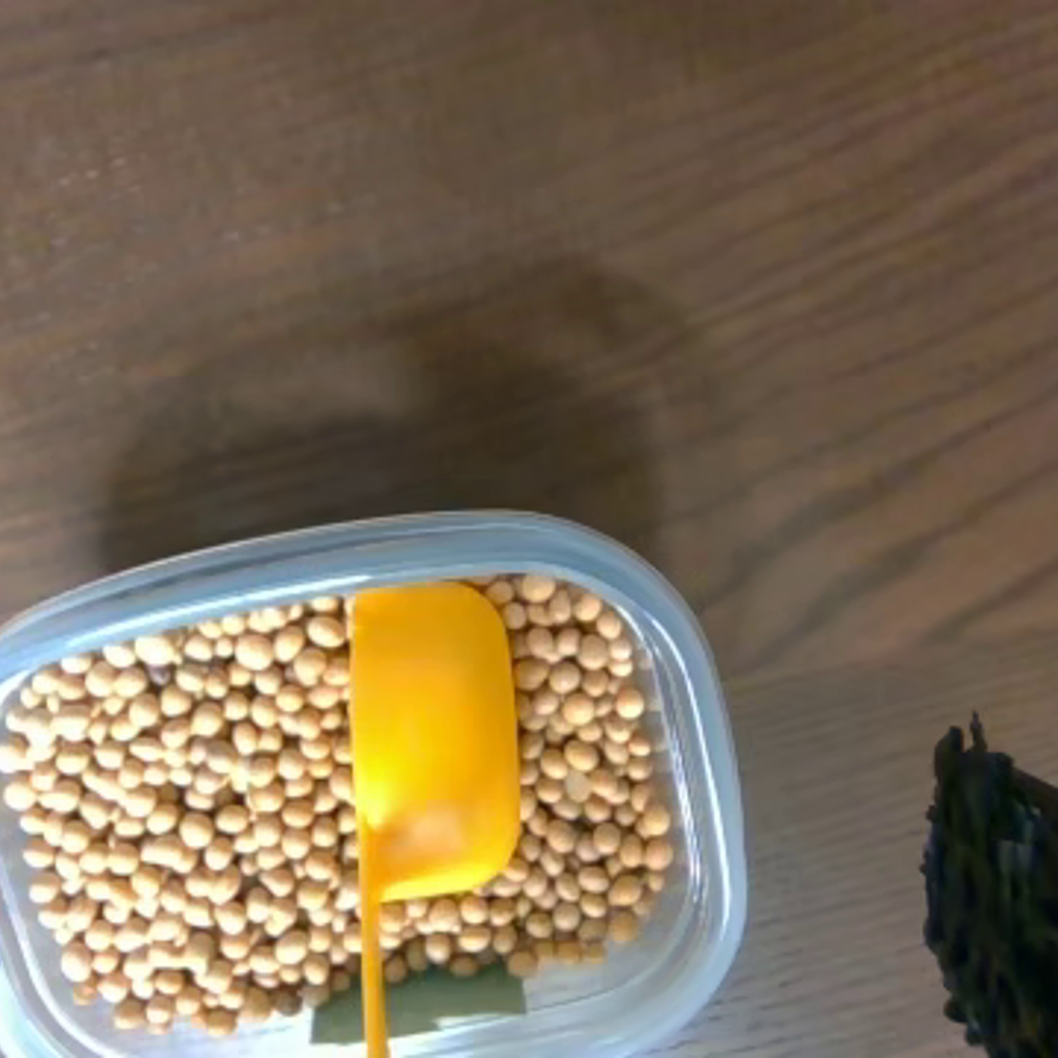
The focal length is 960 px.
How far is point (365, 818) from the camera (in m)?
0.181
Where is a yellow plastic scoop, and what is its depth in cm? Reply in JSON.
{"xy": [430, 662], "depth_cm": 18.6}
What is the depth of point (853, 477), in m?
0.248
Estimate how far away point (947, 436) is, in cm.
24.6
